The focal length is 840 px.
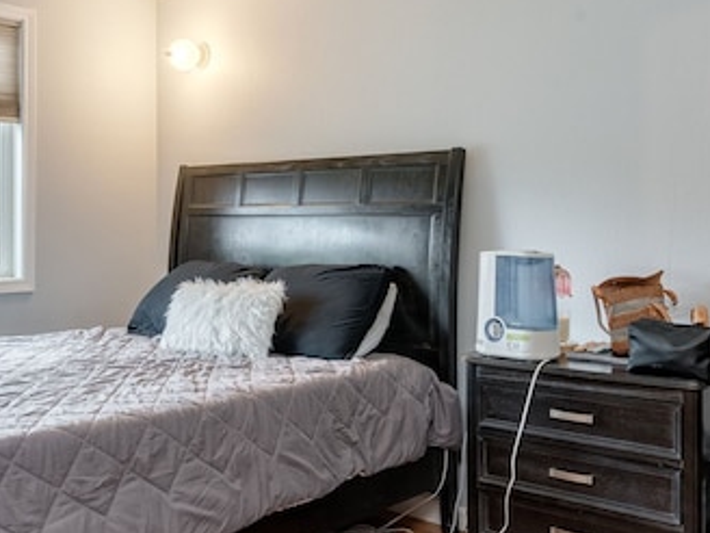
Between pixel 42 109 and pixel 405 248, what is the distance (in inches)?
77.4

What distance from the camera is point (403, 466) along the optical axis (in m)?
3.17

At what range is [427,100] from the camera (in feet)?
11.3

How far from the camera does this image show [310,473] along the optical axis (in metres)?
2.67

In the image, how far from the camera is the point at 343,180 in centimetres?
362

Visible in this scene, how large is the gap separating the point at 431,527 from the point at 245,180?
1773mm

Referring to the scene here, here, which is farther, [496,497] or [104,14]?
[104,14]

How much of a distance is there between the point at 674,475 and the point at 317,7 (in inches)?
96.3

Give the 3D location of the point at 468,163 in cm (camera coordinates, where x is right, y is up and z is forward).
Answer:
(44, 41, 334)

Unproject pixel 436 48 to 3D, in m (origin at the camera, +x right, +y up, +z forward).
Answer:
(0.32, 0.89, 3.42)

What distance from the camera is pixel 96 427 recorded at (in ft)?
6.92

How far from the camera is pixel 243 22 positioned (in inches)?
160

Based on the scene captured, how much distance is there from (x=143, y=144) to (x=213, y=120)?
1.60 feet

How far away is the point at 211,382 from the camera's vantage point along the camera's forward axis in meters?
2.67

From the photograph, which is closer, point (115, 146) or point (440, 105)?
point (440, 105)

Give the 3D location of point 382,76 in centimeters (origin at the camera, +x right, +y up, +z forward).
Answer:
(11, 81, 358)

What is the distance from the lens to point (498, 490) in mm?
2813

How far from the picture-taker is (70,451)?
204cm

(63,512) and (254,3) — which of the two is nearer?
(63,512)

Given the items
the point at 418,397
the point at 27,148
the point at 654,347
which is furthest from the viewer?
the point at 27,148

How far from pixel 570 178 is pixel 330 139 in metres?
1.15

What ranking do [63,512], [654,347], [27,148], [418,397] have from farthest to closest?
[27,148], [418,397], [654,347], [63,512]

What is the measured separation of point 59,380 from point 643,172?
6.80 feet
